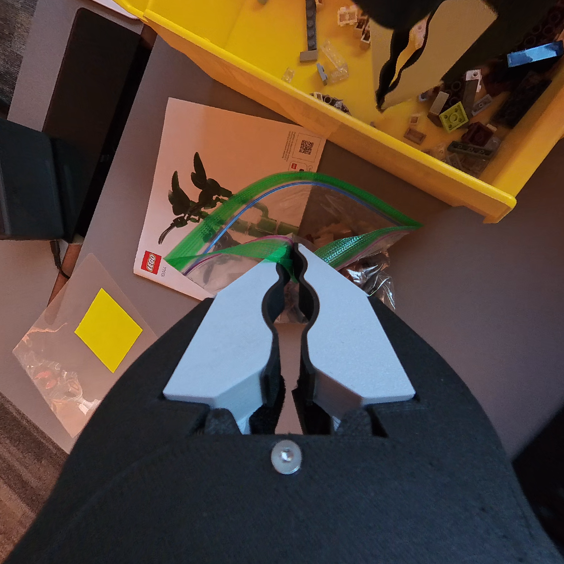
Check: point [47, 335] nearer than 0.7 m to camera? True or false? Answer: true
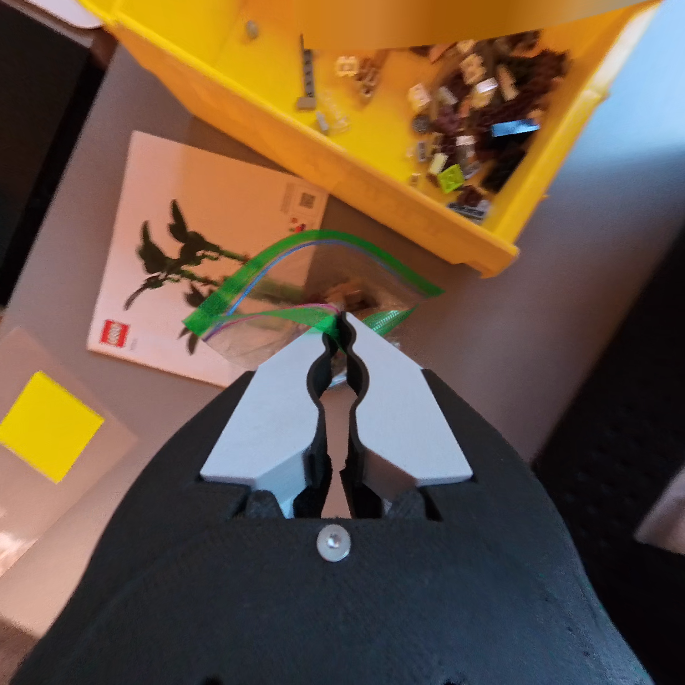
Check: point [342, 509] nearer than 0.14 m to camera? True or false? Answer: false
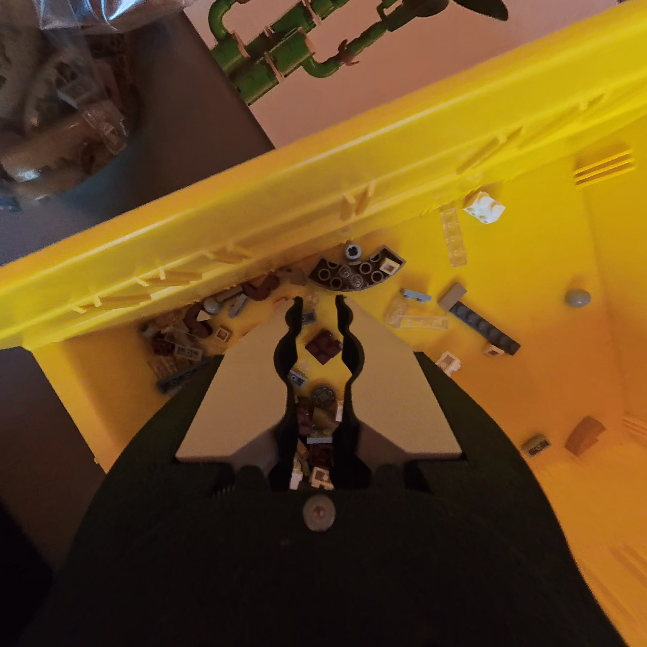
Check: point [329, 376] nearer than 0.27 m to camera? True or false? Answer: true
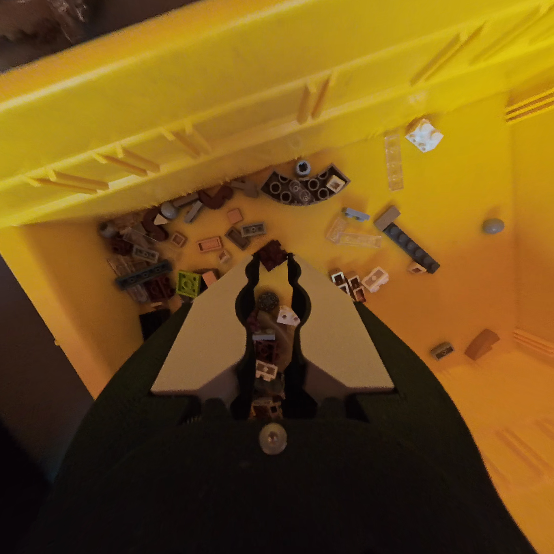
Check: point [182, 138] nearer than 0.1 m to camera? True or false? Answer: true
